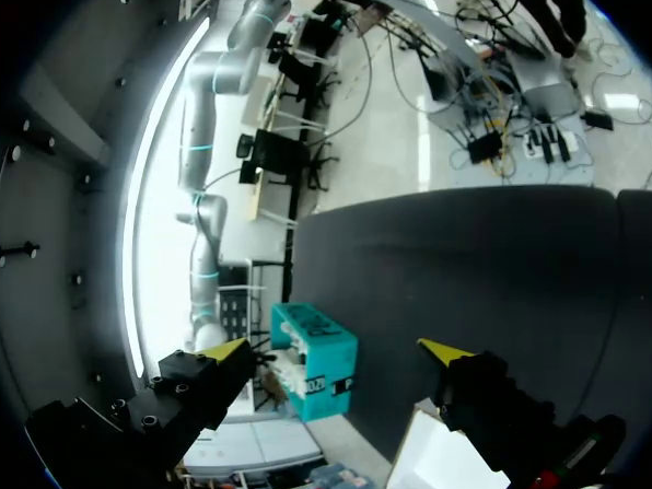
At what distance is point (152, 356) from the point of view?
2579 millimetres

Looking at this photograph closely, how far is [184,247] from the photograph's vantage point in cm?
279.6

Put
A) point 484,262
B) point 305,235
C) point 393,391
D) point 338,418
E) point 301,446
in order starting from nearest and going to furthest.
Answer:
1. point 484,262
2. point 393,391
3. point 305,235
4. point 338,418
5. point 301,446

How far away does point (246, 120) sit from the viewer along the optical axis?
3068 mm

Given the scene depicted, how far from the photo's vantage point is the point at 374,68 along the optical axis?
1.95m

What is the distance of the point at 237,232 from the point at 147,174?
1701mm

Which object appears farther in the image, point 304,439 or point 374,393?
point 304,439

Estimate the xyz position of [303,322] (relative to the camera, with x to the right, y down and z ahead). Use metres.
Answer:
(-0.075, 0.253, 0.722)

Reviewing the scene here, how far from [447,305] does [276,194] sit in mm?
3213

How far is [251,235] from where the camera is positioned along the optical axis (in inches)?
125.55

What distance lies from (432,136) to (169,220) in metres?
3.22

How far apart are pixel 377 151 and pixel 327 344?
1.73 metres

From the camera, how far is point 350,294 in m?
0.68

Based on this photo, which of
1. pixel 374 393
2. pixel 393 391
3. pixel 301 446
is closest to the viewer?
pixel 393 391

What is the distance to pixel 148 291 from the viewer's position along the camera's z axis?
2.58 metres

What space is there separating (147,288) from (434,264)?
3.58 metres

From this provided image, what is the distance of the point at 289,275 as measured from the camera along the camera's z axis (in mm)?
3462

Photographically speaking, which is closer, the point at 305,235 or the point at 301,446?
the point at 305,235

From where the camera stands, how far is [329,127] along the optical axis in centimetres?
274.2

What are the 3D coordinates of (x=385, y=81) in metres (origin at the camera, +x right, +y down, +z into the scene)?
(0.557, -1.605, 1.793)

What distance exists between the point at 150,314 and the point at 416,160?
378.9cm

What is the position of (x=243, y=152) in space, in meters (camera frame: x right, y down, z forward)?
(-0.840, -0.936, 2.111)

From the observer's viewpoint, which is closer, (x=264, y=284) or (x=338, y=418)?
(x=338, y=418)
